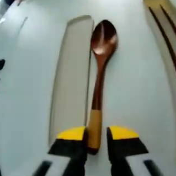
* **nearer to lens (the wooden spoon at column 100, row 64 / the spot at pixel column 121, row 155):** the spot at pixel column 121, row 155
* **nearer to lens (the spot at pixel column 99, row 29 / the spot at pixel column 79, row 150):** the spot at pixel column 79, row 150
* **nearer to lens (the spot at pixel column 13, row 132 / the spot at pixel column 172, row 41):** the spot at pixel column 172, row 41
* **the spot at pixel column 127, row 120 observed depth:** 0.121 m
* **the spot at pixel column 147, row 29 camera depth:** 0.138 m
